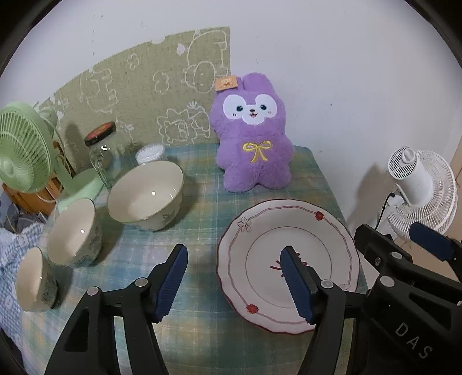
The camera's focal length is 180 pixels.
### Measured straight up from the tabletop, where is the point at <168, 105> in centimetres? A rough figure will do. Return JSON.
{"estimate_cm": 12}

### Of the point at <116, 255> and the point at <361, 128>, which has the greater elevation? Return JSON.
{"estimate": "point at <361, 128>"}

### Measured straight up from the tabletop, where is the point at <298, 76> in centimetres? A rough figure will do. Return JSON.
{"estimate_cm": 17}

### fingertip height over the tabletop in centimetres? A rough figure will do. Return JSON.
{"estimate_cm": 10}

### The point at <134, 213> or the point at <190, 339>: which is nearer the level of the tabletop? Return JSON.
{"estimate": "point at <190, 339>"}

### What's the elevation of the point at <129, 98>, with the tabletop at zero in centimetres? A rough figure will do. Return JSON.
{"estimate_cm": 16}

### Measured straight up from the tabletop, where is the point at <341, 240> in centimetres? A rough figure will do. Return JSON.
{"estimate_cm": 3}

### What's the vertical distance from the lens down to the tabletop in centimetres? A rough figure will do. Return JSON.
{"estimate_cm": 22}

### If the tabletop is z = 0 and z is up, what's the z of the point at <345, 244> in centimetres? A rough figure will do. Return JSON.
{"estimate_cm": 3}

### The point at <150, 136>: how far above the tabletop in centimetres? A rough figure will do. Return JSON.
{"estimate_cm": 5}

